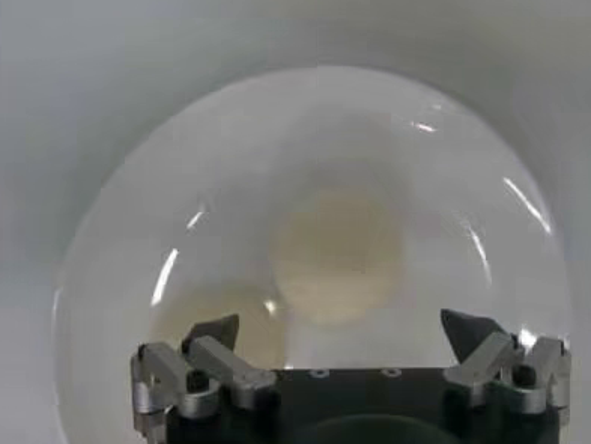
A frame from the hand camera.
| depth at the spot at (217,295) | 29.5 cm |
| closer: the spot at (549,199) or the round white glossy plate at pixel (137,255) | The round white glossy plate at pixel (137,255) |
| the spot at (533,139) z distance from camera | 32.5 cm |
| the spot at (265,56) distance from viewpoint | 29.5 cm |
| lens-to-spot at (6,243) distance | 28.1 cm |
